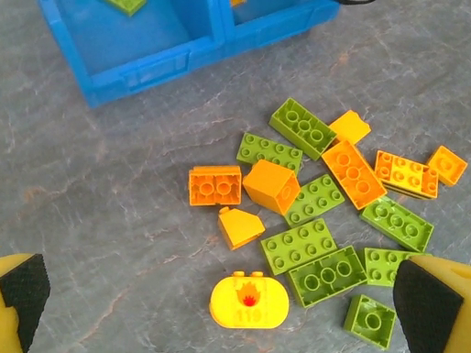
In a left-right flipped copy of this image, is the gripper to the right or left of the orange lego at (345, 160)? right
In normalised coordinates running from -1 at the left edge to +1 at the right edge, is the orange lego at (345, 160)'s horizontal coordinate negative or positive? positive
